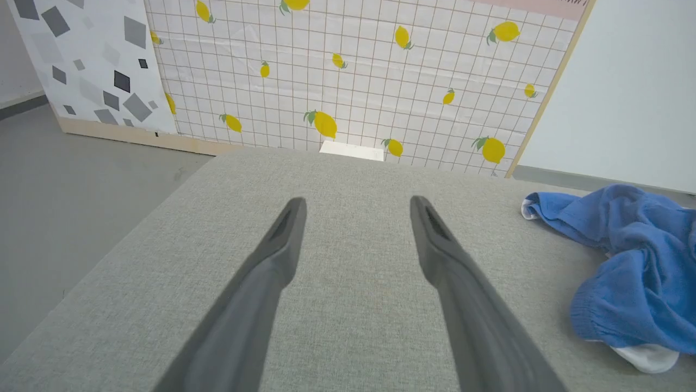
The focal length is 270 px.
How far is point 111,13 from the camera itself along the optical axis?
80.4 centimetres

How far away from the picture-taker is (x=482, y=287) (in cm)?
7.4

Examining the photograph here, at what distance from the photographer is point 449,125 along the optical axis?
2.934ft

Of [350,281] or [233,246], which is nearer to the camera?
[350,281]

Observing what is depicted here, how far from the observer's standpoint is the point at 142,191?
0.90 m

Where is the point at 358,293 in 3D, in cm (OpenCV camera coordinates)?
(1.0, 9.6, 24.0)

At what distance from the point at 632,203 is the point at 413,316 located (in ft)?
0.85

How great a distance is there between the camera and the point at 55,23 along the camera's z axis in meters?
0.83

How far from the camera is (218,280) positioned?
0.24m

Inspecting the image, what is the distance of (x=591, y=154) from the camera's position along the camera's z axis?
1.08m

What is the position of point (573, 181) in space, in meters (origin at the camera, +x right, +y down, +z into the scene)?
(1.000, -0.023, 1.151)

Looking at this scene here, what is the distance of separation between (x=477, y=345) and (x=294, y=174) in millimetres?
359

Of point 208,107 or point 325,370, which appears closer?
point 325,370

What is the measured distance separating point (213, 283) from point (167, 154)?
1.05m

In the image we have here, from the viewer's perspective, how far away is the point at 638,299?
0.617 feet

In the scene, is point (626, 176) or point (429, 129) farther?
point (626, 176)

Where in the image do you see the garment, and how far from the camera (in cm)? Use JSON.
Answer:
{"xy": [635, 266], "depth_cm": 19.9}

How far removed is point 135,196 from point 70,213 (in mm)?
175
